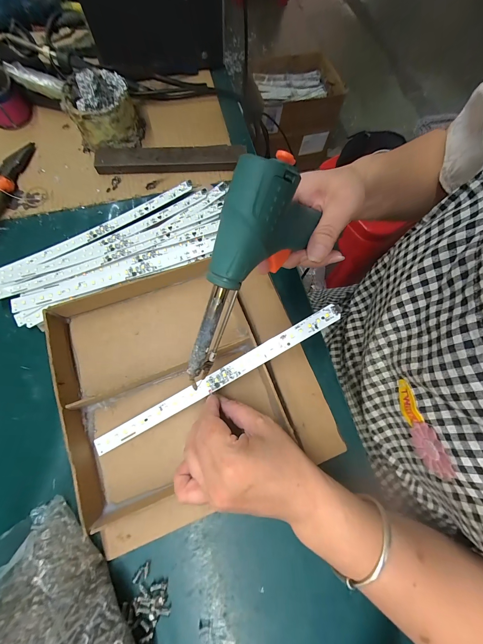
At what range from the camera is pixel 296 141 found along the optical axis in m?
1.114

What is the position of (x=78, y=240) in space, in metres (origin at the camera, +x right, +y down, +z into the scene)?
(-0.212, -0.107, 0.337)

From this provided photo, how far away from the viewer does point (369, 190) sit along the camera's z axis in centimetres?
25.5

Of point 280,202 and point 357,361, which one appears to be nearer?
point 280,202

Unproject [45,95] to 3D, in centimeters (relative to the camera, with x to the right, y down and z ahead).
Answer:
(-27.6, -32.0, 36.5)

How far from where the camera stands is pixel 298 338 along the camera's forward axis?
0.857ft

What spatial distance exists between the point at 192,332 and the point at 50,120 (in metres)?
0.395

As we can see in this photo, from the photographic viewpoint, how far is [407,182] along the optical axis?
0.278 meters

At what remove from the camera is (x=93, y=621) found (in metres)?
0.211

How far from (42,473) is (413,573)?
0.344m

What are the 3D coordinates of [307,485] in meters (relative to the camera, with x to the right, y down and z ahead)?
(0.051, 0.128, 0.202)

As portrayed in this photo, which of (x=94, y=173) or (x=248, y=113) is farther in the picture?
(x=248, y=113)

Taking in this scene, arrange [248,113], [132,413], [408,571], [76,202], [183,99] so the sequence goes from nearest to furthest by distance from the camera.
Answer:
[408,571], [132,413], [76,202], [183,99], [248,113]

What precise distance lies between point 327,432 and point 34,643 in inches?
11.84

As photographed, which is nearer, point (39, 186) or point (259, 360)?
point (259, 360)

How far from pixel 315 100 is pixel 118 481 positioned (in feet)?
4.236

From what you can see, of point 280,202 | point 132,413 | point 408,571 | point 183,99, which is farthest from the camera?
point 183,99

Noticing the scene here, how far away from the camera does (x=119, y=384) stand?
286mm

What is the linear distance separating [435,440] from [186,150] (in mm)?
429

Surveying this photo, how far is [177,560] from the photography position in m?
0.250

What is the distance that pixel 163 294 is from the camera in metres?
0.320

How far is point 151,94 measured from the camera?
15.52 inches

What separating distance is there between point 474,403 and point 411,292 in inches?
3.61
